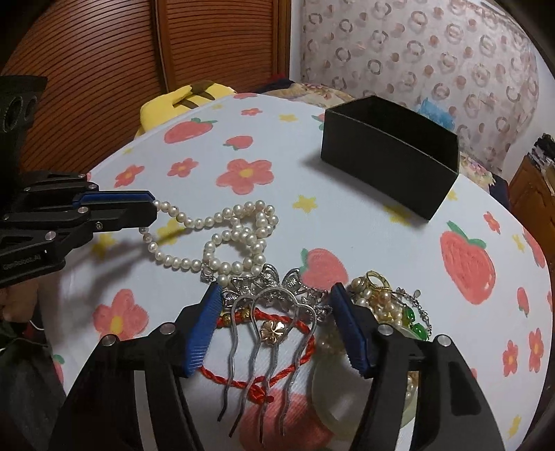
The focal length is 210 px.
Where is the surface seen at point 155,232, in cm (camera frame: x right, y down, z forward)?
(-9.9, -0.1, 15.5)

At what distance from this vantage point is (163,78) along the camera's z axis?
1.956ft

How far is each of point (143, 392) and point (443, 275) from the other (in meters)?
0.22

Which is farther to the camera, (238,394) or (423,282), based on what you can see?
(423,282)

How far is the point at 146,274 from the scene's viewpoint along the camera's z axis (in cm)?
13.2

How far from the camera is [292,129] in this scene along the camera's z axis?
255 mm

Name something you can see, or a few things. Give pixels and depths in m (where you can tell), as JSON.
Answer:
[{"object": "pearl necklace", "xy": [225, 239]}, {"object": "hair comb", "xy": [270, 280], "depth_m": 0.128}]

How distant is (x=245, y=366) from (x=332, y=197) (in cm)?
14.2

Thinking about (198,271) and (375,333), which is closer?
(375,333)

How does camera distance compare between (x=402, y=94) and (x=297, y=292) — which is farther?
(x=402, y=94)

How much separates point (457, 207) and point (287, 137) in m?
0.22

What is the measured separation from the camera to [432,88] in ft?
3.65

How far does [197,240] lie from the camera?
150mm

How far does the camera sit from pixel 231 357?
0.10 m

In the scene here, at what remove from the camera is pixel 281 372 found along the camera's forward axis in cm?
9.7

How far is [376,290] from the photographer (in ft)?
0.39

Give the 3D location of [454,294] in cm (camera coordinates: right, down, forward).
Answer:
(13.6, 4.6, 11.6)

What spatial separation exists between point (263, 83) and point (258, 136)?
1.09 m
